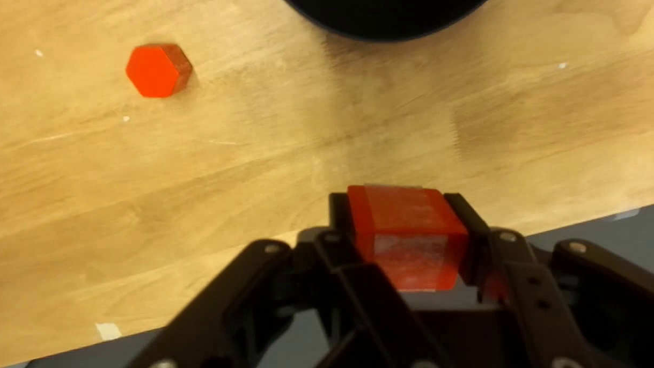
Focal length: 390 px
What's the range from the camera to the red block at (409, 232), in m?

0.134 metres or so.

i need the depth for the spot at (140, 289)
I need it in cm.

About 40.4 centimetres.

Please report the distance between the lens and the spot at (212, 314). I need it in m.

0.090 metres.

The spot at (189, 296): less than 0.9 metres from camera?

Yes.

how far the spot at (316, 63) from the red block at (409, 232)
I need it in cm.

My estimate is 20.6 centimetres.

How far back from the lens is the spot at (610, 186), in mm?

That's 341 millimetres.

